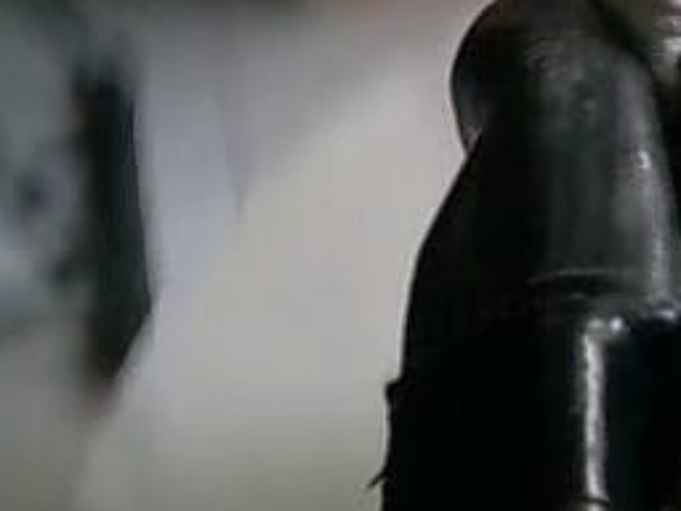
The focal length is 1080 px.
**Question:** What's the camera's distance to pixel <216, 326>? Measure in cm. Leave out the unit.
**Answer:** 35.9

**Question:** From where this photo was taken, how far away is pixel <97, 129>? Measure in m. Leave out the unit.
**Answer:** 1.112

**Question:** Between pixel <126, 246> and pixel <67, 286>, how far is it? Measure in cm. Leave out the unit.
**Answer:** 7.7

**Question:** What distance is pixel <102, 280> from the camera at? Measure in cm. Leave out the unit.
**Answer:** 97.5

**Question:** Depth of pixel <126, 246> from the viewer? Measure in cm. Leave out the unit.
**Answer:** 95.4

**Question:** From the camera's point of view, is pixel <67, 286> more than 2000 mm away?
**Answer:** no

